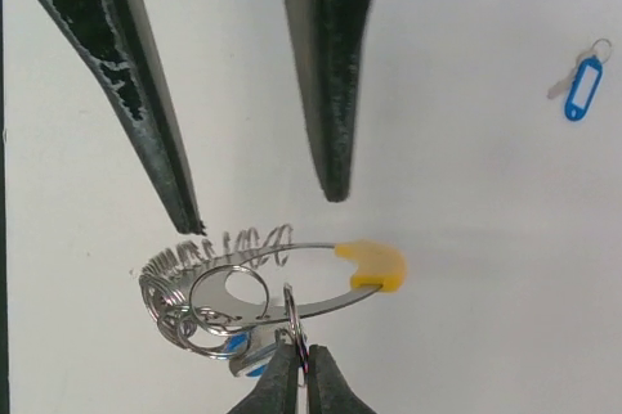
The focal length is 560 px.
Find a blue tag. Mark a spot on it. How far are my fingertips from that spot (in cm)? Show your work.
Where the fingertips would meet: pixel (301, 354), depth ≈ 14.9 cm
Blue tag: pixel (590, 71), depth ≈ 42.4 cm
Forward = object depth - fingertip depth = 42.4 - 14.9 = 27.5 cm
Right of the fingertips ≈ 21.9 cm
Down from the fingertips ≈ -18.7 cm
Straight-line distance = √(forward² + right² + down²) = √(27.5² + 21.9² + (-18.7)²) = 39.8 cm
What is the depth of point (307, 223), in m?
0.37
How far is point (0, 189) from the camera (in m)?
0.31
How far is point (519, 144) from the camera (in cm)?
42.0
